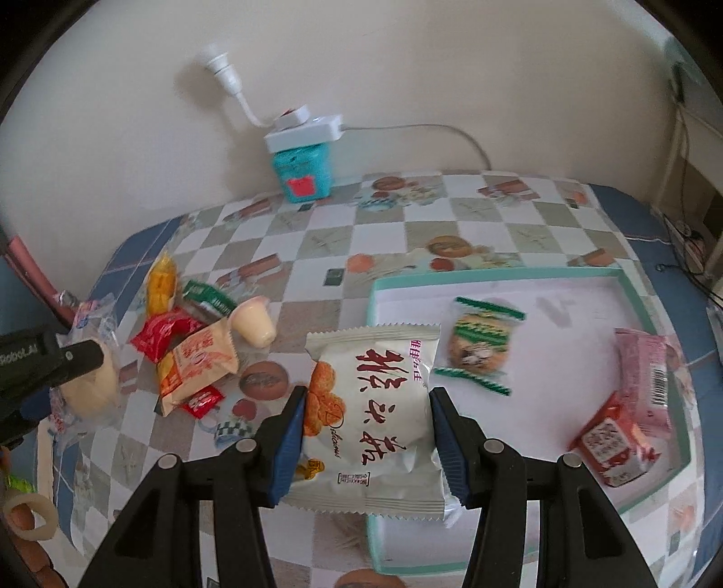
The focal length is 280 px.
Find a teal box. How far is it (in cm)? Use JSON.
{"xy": [303, 174], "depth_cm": 36.5}
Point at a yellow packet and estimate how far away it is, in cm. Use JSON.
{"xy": [161, 283], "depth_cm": 29.0}
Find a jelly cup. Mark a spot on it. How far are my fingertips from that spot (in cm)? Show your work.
Where the fingertips would meet: at (368, 395), depth ≈ 12.9 cm
Jelly cup: at (255, 325), depth ≈ 24.3 cm
Forward = object depth - fingertip depth = 24.3 - 12.9 = 11.4 cm
Right of the fingertips ≈ -10.3 cm
Down from the fingertips ≈ -3.0 cm
Distance = √(forward² + right² + down²) = √(11.4² + (-10.3)² + (-3.0)²) = 15.7 cm
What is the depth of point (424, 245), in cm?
30.9
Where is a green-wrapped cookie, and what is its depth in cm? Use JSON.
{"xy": [481, 346], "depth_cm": 20.1}
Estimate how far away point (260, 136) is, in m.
0.372
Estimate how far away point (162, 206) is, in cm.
47.1
